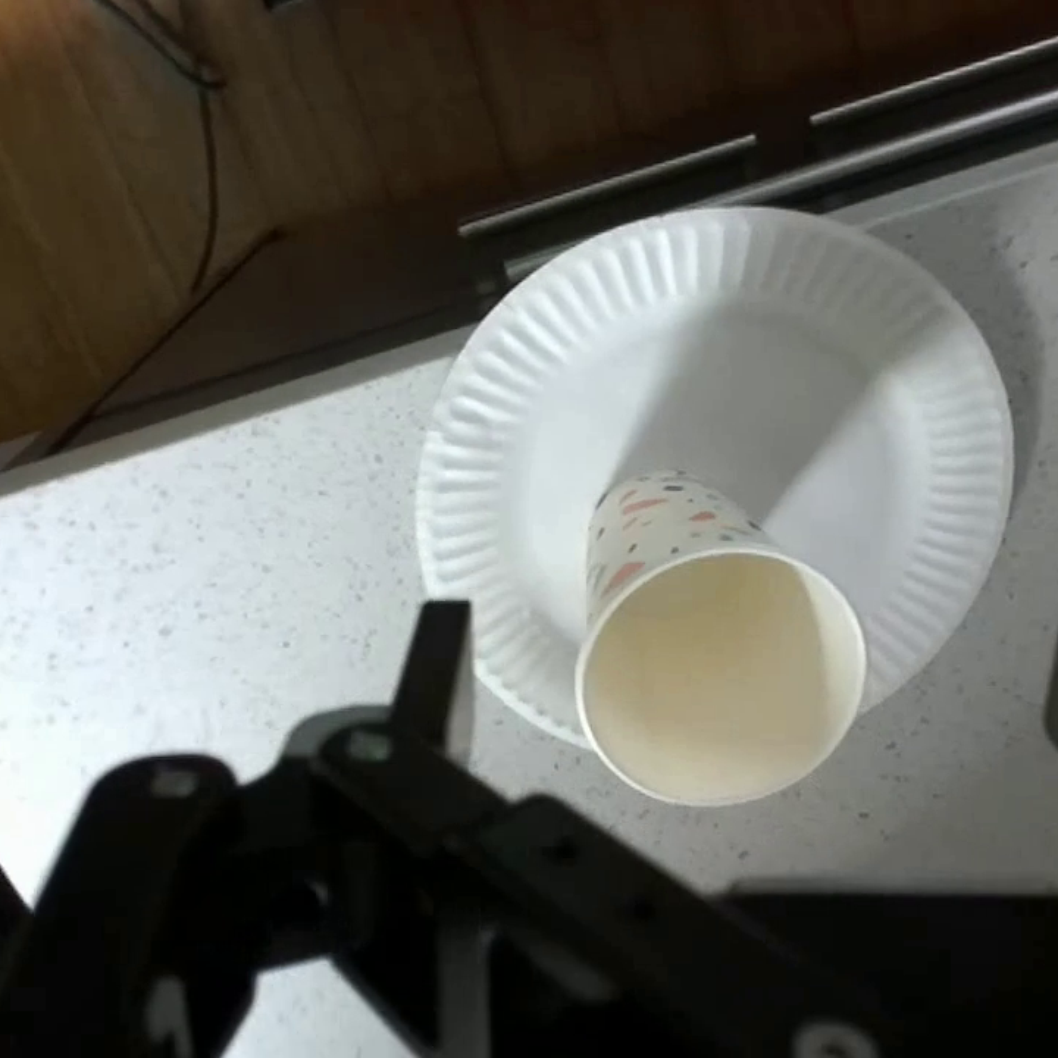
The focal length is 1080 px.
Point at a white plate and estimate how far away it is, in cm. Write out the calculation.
Position in the image: (731, 347)
Edge pixels: (416, 506), (1011, 430)
Size in the image = sqrt((1011 - 416)^2 + (506 - 430)^2) = 600 px
Real size: about 23.0 cm
Distance = focal length * real size / size in the image = 1080 * 23.0 / 600 = 41.4 cm
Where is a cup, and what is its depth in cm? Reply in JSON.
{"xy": [723, 637], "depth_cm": 36.2}
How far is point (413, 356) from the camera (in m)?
0.401
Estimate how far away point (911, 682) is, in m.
0.461
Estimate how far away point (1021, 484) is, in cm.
42.7
